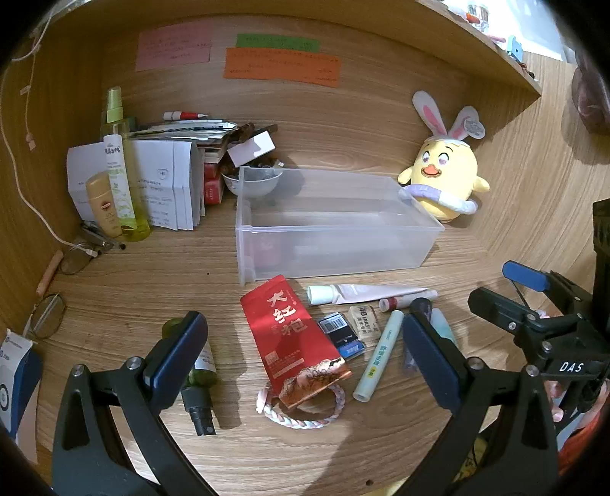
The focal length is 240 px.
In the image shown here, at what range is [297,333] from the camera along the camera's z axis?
0.18 meters

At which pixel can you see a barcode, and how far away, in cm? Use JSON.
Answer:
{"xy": [339, 334], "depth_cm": 21.3}

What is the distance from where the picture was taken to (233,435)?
130mm

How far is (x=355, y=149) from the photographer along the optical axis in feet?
1.49

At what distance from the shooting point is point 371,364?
0.598ft

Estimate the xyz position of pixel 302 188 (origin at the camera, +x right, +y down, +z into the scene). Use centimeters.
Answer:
(-0.4, -9.3, 36.7)

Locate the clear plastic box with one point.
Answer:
(328, 225)

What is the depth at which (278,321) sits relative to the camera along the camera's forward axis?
0.20 m

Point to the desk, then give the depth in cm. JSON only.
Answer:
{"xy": [133, 274], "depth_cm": 23.5}

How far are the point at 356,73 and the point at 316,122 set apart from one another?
130 mm

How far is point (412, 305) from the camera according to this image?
0.777 feet

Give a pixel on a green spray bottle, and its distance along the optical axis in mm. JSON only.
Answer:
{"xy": [198, 375], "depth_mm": 140}

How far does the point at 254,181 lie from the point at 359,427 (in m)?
0.34

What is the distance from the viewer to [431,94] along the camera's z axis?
38.3 centimetres

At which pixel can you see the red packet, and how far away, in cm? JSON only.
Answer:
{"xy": [296, 339], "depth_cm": 17.8}

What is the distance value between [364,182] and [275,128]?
0.605 feet

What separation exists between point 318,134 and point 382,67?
0.662 ft

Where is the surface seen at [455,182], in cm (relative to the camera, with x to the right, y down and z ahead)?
(28.5, -12.1, 36.4)

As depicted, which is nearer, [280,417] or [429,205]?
[280,417]

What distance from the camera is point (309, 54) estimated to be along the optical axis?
31.6cm

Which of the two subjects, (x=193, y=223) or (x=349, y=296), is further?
(x=193, y=223)

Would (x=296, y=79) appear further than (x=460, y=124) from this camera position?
No
